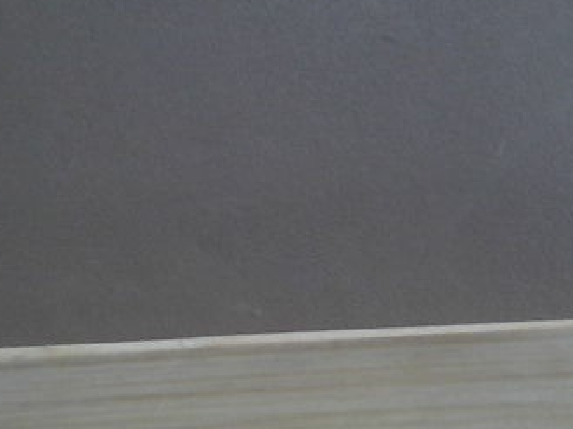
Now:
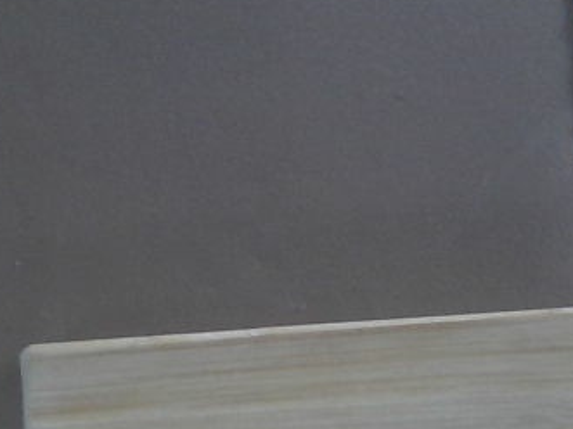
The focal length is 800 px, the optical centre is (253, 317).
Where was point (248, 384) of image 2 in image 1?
[179, 414]
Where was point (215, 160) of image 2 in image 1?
[145, 111]
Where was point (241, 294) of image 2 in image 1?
[175, 292]
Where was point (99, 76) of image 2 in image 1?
out of view
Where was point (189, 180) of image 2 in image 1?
[109, 138]
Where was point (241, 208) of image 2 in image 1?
[178, 176]
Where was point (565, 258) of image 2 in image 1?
out of view
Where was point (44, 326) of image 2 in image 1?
out of view
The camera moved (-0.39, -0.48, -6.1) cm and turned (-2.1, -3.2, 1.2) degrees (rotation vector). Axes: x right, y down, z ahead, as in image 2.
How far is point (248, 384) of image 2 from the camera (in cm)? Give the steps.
Match in image 1: (179, 414)
Lens distortion: small
Corrected for the turn = (179, 414) rotated by (2.1, 3.2, -1.2) degrees = (226, 385)
Parallax in x = 226 - 248 = -22 px
Pixels from centre = 226 - 253 = -27 px
Depth = (focal length * move right - pixels from centre * move ahead) / parallax = (800 * (-0.39) - (-27) * (-6.1)) / (-22) = (-312 - 164.7) / (-22) = -476.7 / (-22) = 21.7 cm
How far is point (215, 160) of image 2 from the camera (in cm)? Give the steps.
Match in image 1: (145, 111)
Lens distortion: small
Corrected for the turn = (145, 111) rotated by (2.1, 3.2, -1.2) degrees = (185, 83)
Parallax in y = 83 - 160 = -77 px
Pixels from centre = 83 - 317 = -234 px
Depth = (focal length * move down - pixels from centre * move ahead) / parallax = (800 * (-0.48) - (-234) * (-6.1)) / (-77) = (-384 - 1427.4) / (-77) = -1811.4 / (-77) = 23.5 cm
